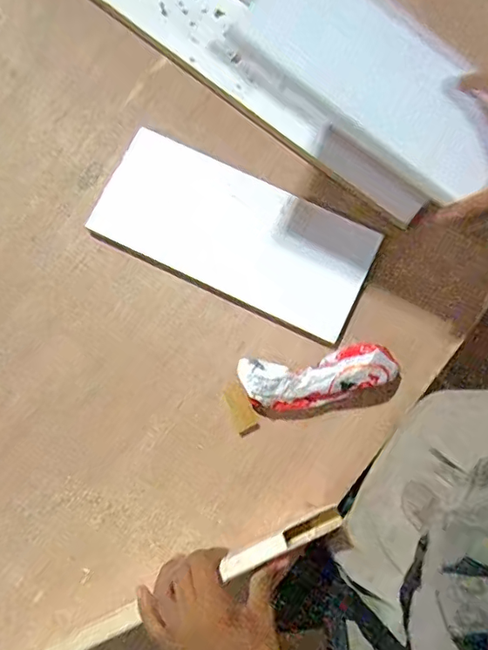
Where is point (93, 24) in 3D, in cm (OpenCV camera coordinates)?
(-22.1, -44.0, 74.7)

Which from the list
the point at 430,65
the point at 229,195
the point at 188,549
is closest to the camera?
the point at 430,65

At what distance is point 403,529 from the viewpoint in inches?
18.54

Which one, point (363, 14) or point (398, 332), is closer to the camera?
point (363, 14)

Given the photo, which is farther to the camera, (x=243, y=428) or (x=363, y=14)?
(x=243, y=428)

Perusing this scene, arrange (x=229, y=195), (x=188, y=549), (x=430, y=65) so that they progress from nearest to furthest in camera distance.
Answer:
(x=430, y=65), (x=188, y=549), (x=229, y=195)

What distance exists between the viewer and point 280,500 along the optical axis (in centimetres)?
62.7

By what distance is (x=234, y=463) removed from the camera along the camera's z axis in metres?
0.636

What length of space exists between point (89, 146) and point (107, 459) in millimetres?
430

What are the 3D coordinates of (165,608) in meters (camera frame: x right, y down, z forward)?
(-0.068, 0.246, 0.441)

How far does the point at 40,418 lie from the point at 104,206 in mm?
292

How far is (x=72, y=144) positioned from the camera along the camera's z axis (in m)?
0.719

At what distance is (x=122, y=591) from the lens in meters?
0.598

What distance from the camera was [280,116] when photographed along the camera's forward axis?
688 millimetres

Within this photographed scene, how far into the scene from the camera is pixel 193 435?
647mm

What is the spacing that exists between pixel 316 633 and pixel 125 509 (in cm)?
28.3

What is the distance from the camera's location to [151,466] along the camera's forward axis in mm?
645

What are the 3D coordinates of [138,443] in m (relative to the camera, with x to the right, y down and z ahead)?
(-0.137, 0.154, 0.658)

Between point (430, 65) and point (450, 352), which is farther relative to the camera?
point (450, 352)

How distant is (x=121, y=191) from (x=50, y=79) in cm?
22.3

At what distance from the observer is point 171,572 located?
1.498 feet

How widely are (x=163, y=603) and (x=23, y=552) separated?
0.882 feet

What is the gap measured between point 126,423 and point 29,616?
0.244 meters
